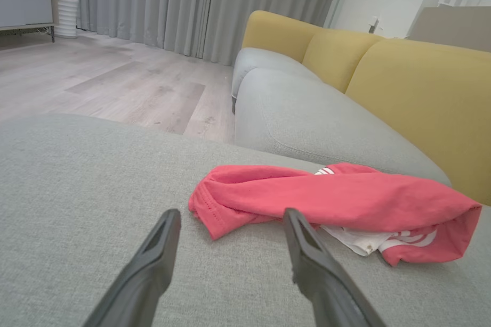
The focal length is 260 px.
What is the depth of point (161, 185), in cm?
29.2
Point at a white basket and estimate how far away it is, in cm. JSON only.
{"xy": [65, 30], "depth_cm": 259.8}
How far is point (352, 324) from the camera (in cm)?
6.2
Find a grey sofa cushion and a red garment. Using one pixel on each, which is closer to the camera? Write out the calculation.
Grey sofa cushion: at (300, 121), depth ≈ 71.6 cm
Red garment: at (364, 199), depth ≈ 26.5 cm
Compare the depths: 26.5 < 71.6
Answer: red garment
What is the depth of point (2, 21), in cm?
175.3
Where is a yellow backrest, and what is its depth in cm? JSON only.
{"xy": [475, 103], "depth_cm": 72.6}
